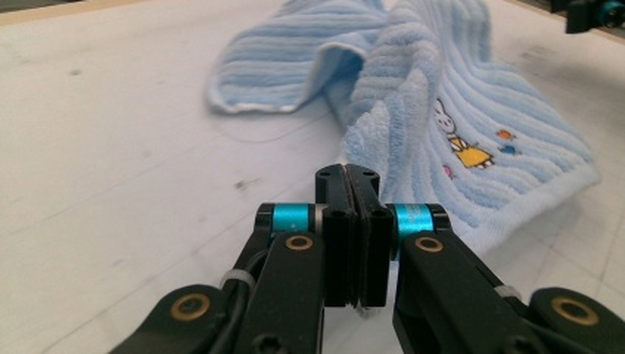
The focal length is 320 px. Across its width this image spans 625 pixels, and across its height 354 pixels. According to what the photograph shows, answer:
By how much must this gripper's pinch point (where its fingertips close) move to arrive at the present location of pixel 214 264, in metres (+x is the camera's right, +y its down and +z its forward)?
(-0.053, 0.031, 0.027)

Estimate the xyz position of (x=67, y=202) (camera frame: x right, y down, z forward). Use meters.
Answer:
(-0.118, 0.012, 0.152)

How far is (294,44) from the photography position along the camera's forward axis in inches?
9.13

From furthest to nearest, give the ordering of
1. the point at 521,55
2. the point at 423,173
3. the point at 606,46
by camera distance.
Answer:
the point at 606,46, the point at 521,55, the point at 423,173

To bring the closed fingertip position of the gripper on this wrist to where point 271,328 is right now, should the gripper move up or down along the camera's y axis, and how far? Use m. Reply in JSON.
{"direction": "down", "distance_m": 0.016}

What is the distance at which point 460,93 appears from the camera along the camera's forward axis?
0.783 feet

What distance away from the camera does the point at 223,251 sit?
145mm

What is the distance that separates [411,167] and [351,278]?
4.31 inches

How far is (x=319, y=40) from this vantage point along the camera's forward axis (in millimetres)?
232

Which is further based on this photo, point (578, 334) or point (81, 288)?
point (81, 288)

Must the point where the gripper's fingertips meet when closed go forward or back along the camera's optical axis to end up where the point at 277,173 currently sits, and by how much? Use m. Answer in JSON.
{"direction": "forward", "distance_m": 0.068}

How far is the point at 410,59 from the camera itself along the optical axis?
181mm

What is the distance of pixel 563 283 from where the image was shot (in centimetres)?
15.6

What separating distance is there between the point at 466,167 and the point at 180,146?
6.73 inches

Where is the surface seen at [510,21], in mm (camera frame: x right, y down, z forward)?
(253, -199, 406)

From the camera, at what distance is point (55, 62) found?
0.23 meters

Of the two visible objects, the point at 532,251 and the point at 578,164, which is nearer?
the point at 532,251

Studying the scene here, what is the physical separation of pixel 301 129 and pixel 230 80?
6.5cm

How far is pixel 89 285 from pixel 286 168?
10.6 cm

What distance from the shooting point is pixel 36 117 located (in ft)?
0.61

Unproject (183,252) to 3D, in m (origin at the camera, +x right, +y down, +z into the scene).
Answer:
(-0.058, 0.034, 0.142)

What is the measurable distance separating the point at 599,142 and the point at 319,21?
0.763ft

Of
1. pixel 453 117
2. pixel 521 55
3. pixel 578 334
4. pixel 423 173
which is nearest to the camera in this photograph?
pixel 578 334

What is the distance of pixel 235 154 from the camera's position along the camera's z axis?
187 millimetres

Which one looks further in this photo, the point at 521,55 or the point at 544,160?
the point at 521,55

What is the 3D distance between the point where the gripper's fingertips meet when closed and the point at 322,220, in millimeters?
31

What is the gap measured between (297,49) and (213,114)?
78mm
